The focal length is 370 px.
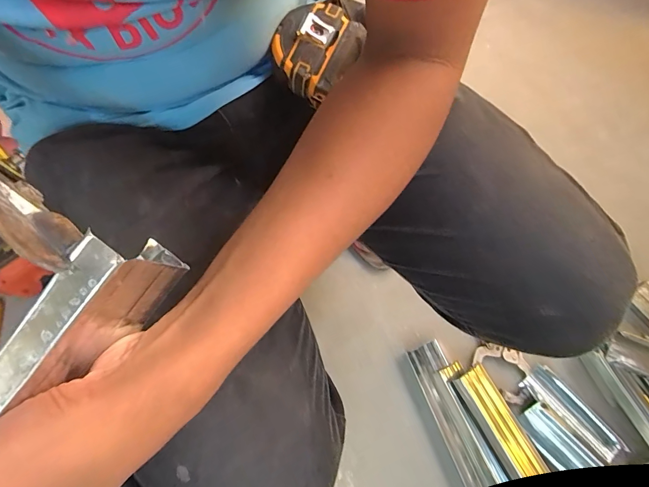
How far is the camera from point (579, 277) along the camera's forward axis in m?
0.243

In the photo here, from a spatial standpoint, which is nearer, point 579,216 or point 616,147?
point 579,216

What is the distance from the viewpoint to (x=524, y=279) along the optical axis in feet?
0.802

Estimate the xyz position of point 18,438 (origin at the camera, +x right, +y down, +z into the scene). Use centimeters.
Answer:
(-11.2, 7.1, 13.4)

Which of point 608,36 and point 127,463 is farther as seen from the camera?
point 608,36

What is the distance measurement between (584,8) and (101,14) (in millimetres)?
981

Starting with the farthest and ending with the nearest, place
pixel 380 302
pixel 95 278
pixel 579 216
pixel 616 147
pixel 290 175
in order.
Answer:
pixel 616 147, pixel 380 302, pixel 579 216, pixel 290 175, pixel 95 278

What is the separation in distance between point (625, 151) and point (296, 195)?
74.6cm

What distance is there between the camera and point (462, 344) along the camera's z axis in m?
0.539

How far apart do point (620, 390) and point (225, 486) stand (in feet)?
1.759

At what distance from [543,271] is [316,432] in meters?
0.180

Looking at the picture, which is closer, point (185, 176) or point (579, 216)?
point (579, 216)

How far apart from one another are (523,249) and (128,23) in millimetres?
294

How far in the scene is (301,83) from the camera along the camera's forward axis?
0.307 m

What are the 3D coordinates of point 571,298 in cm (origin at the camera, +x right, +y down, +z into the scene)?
(16.2, 3.6, 24.2)

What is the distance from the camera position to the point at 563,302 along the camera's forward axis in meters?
0.242

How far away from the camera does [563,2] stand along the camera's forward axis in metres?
0.824

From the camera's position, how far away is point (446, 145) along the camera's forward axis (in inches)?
10.60

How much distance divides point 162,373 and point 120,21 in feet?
0.698

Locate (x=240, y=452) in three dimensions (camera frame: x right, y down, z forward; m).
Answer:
(-0.047, 0.117, 0.206)

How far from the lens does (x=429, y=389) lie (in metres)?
0.512

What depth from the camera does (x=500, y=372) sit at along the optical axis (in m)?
0.529

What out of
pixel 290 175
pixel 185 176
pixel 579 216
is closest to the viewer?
pixel 290 175
